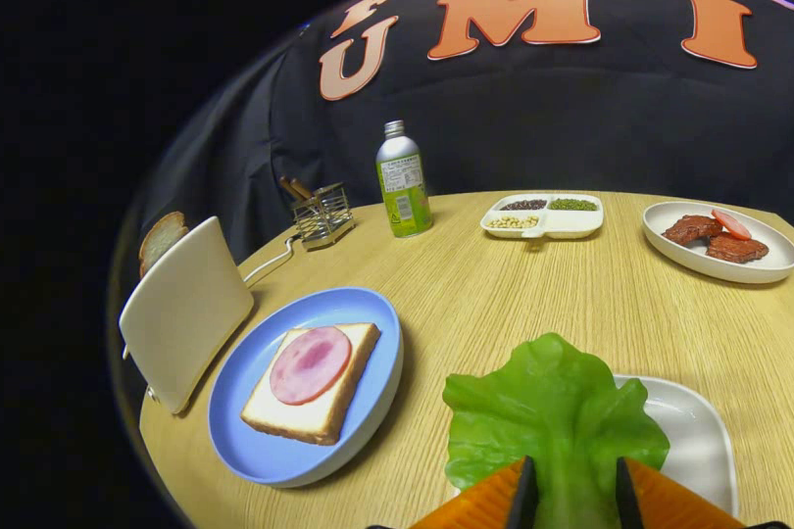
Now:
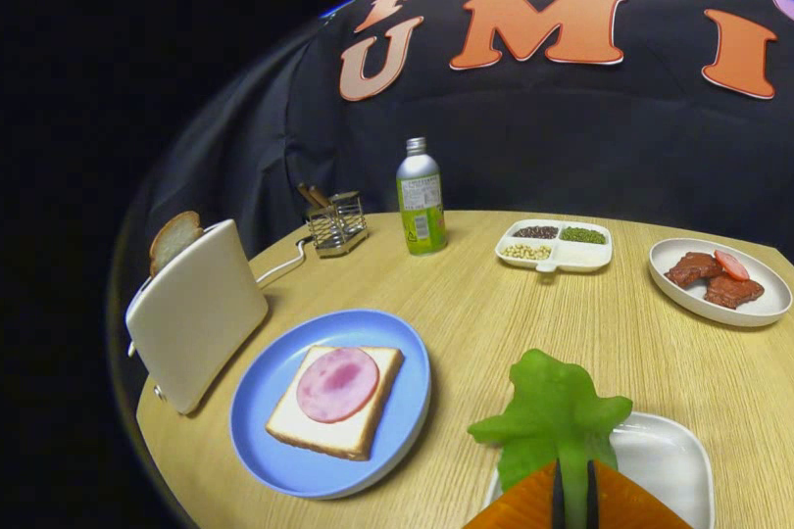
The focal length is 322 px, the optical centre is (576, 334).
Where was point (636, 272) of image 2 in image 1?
[630, 235]
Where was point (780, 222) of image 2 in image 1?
[777, 189]
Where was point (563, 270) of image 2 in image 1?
[551, 237]
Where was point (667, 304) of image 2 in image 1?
[664, 263]
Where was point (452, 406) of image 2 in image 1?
[428, 380]
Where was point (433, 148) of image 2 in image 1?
[412, 131]
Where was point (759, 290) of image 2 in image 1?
[763, 249]
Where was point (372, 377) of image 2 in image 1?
[344, 354]
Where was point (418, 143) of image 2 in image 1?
[395, 126]
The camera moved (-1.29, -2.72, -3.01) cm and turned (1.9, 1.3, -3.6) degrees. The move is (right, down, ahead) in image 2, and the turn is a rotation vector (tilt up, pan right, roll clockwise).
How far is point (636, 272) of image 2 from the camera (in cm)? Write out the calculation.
In image 1: (630, 235)
Lens distortion: too large to triangulate
Depth by eye ≈ 41.7 cm
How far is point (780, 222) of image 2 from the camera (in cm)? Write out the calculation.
In image 1: (777, 189)
Lens distortion: too large to triangulate
Depth by eye ≈ 57.3 cm
